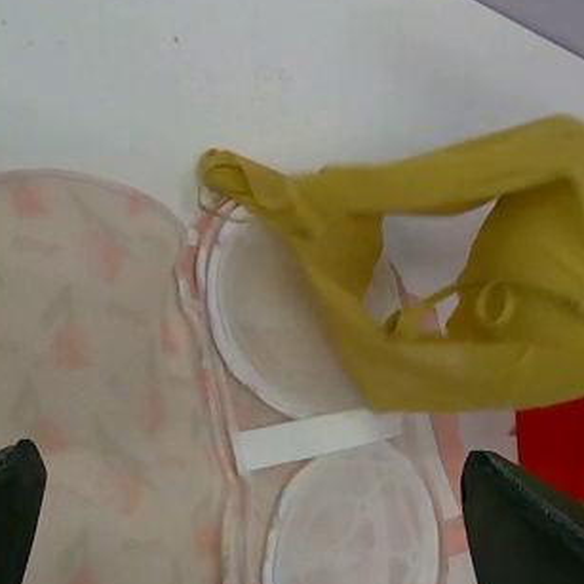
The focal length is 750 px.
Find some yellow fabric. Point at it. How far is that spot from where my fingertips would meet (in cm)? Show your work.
Where the fingertips would meet: pixel (249, 462), depth ≈ 14.9 cm
Yellow fabric: pixel (554, 326), depth ≈ 32.9 cm
Ahead = object depth - fingertip depth = 32.9 - 14.9 = 18.0 cm
Right of the fingertips ≈ 12.8 cm
Down from the fingertips ≈ -3.9 cm
Distance = √(ahead² + right² + down²) = √(18.0² + 12.8² + (-3.9)²) = 22.4 cm
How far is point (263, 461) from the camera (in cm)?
42.1
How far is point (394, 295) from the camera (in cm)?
51.4
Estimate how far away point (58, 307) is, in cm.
37.0
